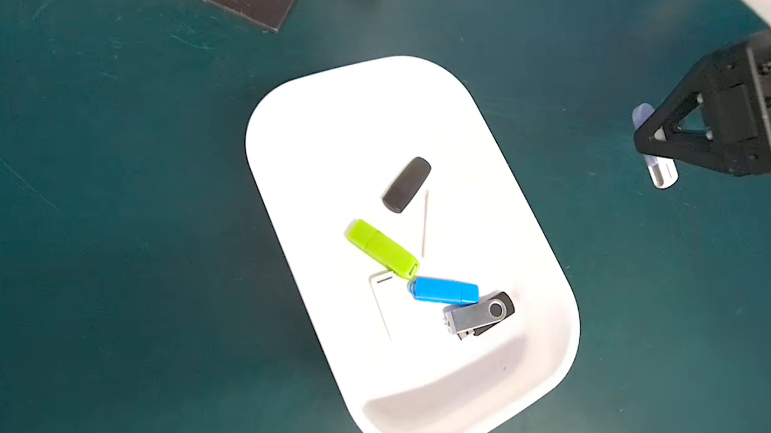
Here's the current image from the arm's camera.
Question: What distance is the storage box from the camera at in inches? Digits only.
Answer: 10.1

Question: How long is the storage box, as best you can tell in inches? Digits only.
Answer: 9.3

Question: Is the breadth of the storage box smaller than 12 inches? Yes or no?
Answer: Yes

